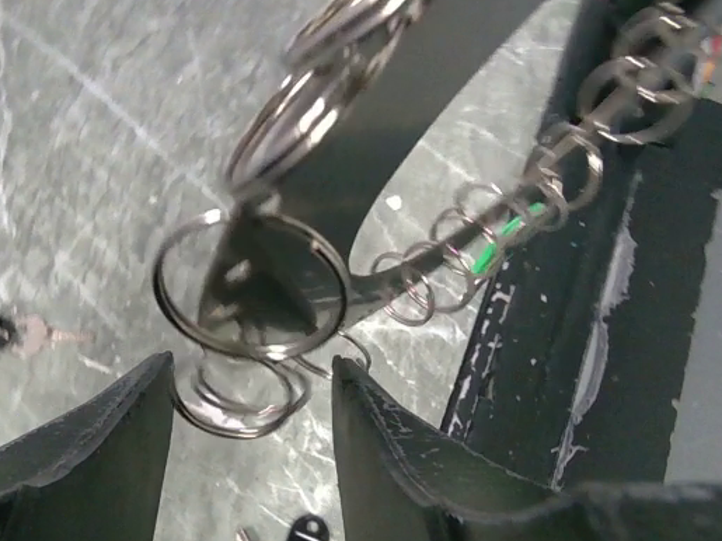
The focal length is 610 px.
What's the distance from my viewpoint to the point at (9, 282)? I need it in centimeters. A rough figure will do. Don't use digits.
Thirty-seven centimetres.
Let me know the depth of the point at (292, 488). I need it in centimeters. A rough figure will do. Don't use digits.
Thirty-three centimetres.
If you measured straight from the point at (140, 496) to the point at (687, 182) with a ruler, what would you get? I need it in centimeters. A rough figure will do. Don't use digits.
Forty-one centimetres.
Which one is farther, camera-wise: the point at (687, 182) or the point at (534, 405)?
The point at (687, 182).
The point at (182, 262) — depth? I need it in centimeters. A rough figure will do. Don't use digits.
Thirty-eight centimetres.
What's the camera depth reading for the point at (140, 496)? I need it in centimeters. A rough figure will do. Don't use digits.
Eleven centimetres.
